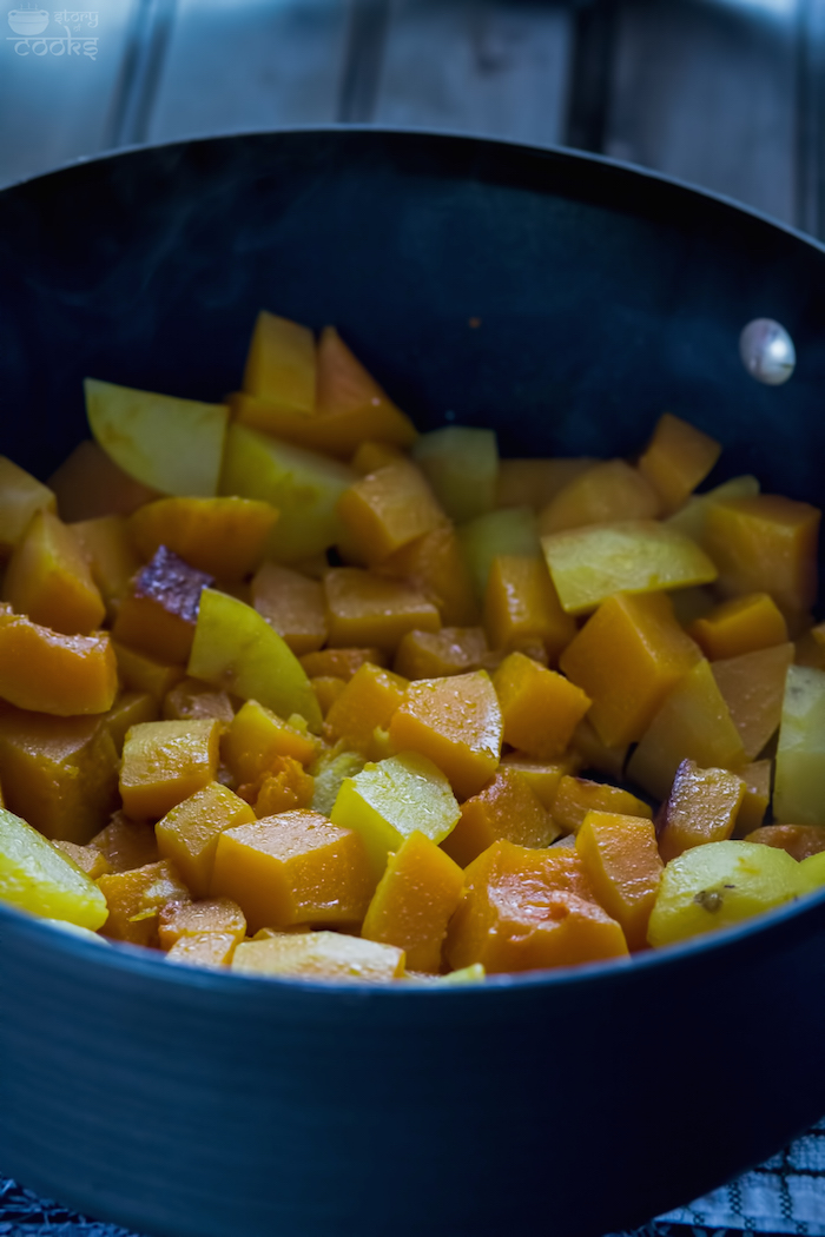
Q1. Depth estimate for the orange pumpkin cube near 529,913, please. (in cm) Tell me briefly.
A1. Somewhere near 40.3 cm.

Q2. Is the orange pumpkin cube near 529,913's width under 1.4 cm?
A2. No.

